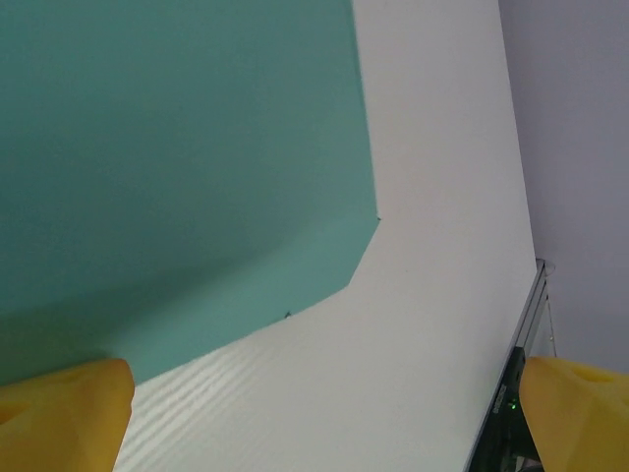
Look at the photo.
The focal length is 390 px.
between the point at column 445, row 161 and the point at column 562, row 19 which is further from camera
the point at column 562, row 19
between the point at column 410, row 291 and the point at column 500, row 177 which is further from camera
the point at column 500, row 177
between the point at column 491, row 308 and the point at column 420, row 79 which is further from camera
the point at column 491, row 308
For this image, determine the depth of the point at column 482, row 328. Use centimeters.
approximately 40.5 centimeters
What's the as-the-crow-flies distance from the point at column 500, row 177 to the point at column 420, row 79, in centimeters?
approximately 23.2 centimeters
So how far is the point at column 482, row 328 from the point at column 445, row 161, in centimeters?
approximately 18.6 centimeters
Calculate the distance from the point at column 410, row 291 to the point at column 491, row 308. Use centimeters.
approximately 20.4 centimeters
